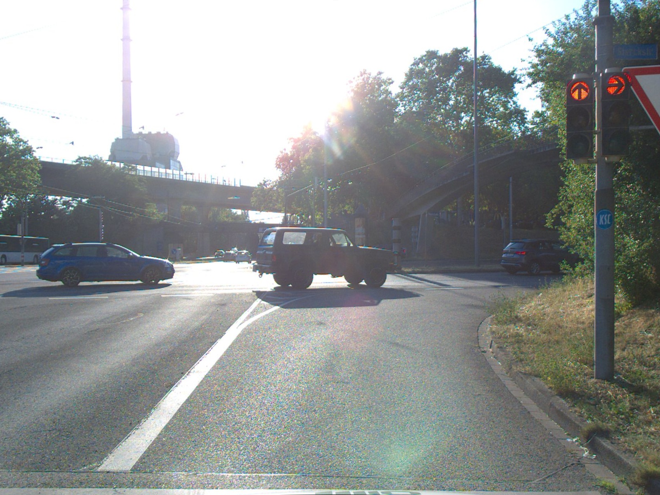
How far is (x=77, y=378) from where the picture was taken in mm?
7568

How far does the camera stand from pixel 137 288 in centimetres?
2206

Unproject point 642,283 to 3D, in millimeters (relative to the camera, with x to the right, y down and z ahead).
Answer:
(5276, 581, 11208)

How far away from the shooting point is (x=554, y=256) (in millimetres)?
30806

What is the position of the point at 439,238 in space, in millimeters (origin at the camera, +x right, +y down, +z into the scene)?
(12355, -969, 75506)

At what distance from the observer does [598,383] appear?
6513mm

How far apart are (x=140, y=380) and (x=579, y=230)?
9.06 metres

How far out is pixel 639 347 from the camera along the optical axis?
8186 mm

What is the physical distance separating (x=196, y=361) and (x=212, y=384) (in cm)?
194

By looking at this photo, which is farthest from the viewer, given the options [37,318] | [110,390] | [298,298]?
[298,298]

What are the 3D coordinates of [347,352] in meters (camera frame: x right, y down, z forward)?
(0.25, 1.40, 9.26)

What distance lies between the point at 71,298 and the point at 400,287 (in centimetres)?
1051

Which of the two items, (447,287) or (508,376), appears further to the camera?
(447,287)

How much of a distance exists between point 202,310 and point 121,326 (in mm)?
2993

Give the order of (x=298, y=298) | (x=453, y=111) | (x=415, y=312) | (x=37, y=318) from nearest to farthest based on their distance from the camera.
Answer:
(x=37, y=318) < (x=415, y=312) < (x=298, y=298) < (x=453, y=111)

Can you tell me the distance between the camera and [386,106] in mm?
77236

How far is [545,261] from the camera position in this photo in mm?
30563

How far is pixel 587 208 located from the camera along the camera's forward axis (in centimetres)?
1258

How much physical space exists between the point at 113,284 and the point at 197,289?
15.0ft

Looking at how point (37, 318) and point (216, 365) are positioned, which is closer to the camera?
point (216, 365)

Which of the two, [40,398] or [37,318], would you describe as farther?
[37,318]

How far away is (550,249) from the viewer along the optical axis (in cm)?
3077

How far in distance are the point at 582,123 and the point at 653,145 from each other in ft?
11.1
